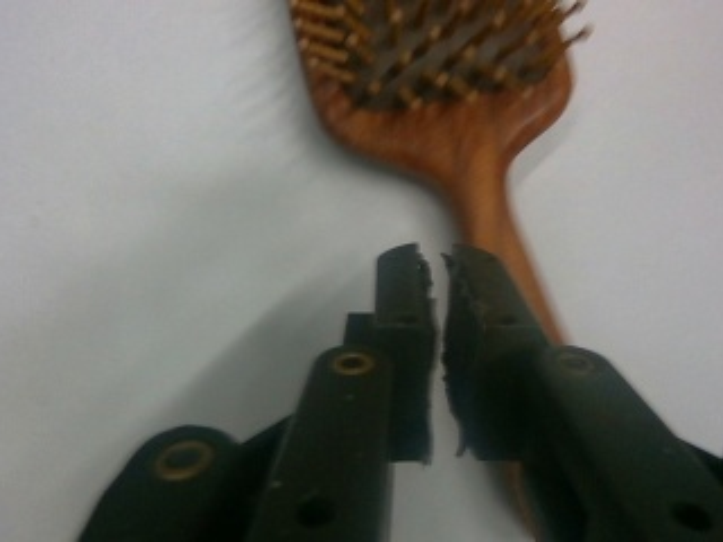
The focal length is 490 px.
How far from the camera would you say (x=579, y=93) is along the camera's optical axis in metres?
0.169

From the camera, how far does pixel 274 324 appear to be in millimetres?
148

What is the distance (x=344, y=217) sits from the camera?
15.6 centimetres

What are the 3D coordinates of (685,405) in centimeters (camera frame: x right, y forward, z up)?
(10.3, 14.9, -4.3)

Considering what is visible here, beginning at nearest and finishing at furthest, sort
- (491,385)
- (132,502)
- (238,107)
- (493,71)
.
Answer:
(132,502)
(491,385)
(493,71)
(238,107)

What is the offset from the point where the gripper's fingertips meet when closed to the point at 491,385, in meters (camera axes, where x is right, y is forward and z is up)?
(0.003, -0.038, -0.015)

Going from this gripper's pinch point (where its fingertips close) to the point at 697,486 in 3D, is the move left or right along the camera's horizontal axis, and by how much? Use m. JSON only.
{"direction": "right", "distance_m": 0.017}

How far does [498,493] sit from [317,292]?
8.0 centimetres

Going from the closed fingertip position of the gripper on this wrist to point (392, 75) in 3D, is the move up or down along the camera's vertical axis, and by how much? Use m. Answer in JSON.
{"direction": "up", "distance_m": 0.059}

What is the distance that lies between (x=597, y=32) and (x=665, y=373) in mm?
124

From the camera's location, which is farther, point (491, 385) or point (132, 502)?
point (491, 385)

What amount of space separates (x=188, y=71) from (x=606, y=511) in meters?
0.167

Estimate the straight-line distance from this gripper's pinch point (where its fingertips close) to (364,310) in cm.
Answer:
4.3

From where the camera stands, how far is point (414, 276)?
0.296ft

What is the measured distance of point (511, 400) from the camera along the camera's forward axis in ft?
0.237

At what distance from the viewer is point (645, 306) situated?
155 mm

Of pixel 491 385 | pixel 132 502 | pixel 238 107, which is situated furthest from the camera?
pixel 238 107

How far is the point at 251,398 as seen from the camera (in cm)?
14.3

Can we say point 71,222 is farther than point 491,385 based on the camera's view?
Yes

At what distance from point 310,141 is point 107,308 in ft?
0.260

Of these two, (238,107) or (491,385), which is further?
(238,107)

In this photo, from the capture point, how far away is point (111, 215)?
15.2cm

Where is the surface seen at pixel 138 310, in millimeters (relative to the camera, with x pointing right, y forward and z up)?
(-65, 147, -12)

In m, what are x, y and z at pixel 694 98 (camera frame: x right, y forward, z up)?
(0.122, 0.171, 0.063)

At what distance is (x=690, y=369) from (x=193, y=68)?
189 mm

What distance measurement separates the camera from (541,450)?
6.5 cm

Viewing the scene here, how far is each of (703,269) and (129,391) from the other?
0.607 ft
